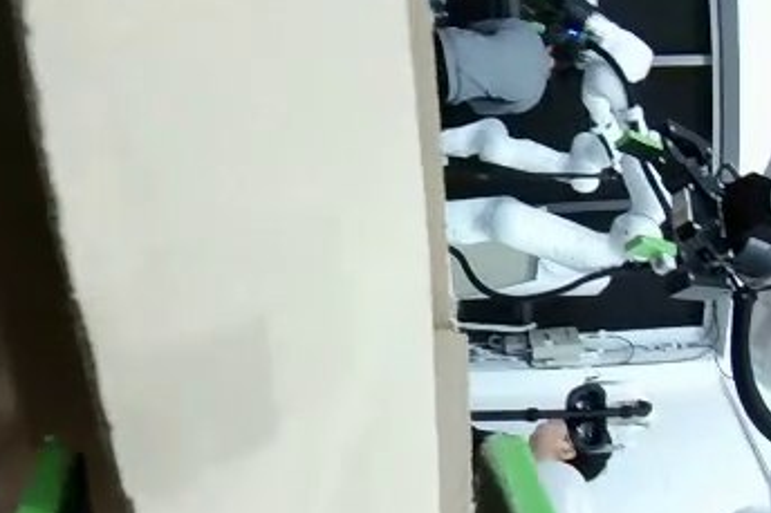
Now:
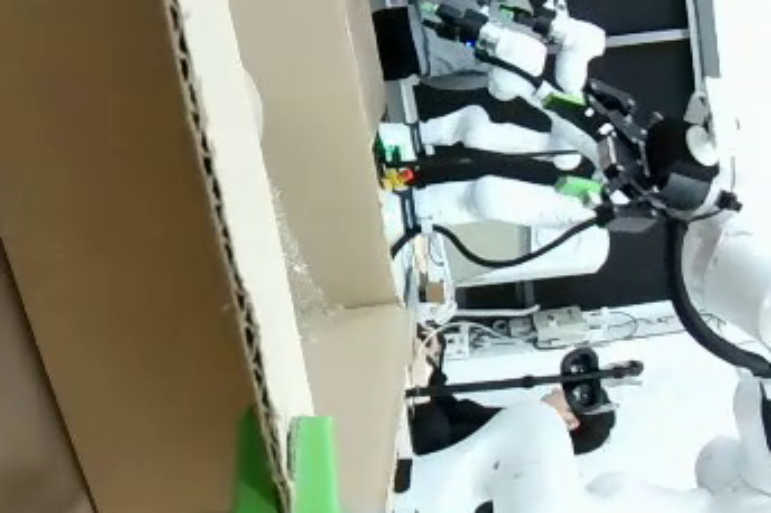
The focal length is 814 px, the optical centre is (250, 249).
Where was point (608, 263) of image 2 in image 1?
[610, 287]
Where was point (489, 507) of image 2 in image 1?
out of view
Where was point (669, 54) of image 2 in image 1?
[689, 79]
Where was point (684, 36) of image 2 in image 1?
[706, 63]
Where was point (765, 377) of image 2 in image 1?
out of view
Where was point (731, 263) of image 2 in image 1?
out of view
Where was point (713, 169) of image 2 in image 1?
out of view
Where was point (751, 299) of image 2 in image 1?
out of view
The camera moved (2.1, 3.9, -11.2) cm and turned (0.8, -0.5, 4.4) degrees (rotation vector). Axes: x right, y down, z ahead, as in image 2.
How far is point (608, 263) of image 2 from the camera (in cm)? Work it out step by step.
Match in image 1: (610, 287)
Lens distortion: too large to triangulate
Depth by eye: about 491.2 cm
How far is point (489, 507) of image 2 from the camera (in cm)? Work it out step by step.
Match in image 1: out of view, so can't triangulate
Depth by eye: about 97.3 cm
